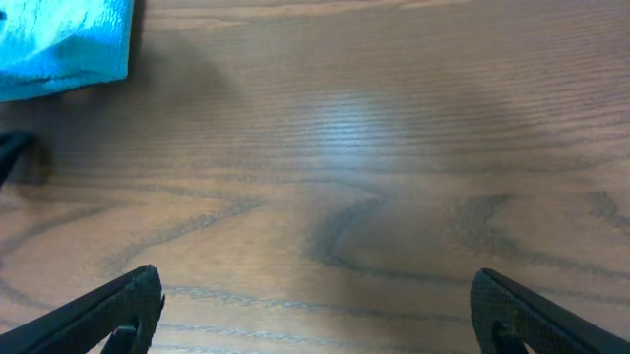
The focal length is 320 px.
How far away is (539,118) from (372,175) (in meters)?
0.122

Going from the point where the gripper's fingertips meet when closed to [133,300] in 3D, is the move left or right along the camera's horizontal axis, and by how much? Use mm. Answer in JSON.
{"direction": "left", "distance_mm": 46}

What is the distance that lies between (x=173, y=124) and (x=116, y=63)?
0.083 metres

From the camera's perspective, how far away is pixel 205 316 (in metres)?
0.190

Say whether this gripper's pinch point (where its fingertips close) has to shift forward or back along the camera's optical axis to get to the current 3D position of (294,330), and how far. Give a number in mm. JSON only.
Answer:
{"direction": "forward", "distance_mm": 86}

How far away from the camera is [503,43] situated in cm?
24.7

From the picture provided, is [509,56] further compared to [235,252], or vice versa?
[509,56]

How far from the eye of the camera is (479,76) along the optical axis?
0.778 feet

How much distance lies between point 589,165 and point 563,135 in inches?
0.96

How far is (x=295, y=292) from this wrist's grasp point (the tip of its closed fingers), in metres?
0.101

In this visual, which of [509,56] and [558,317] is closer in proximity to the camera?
[558,317]

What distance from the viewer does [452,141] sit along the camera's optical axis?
0.714 ft

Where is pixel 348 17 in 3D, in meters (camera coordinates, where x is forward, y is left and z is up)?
(0.282, -0.033, 0.141)

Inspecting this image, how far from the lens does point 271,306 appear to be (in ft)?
0.617

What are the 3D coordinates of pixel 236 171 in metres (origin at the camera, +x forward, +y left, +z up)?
(0.229, 0.054, 0.003)

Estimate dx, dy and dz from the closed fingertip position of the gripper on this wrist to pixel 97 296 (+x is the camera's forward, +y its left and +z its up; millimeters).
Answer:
(-24, 48, 8)

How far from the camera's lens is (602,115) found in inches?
8.31

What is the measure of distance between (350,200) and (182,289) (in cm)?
12.0

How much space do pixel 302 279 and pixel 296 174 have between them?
0.070 m

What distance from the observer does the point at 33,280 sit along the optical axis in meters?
0.214

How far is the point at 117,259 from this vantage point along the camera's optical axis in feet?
0.699

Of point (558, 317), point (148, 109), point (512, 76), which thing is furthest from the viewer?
point (148, 109)

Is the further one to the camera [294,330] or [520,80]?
[520,80]

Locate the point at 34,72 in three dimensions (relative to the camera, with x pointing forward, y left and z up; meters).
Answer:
(0.265, 0.232, 0.087)

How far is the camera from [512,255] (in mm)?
182

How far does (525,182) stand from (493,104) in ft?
0.200

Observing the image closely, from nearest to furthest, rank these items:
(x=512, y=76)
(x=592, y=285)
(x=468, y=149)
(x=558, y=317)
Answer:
(x=558, y=317), (x=592, y=285), (x=468, y=149), (x=512, y=76)
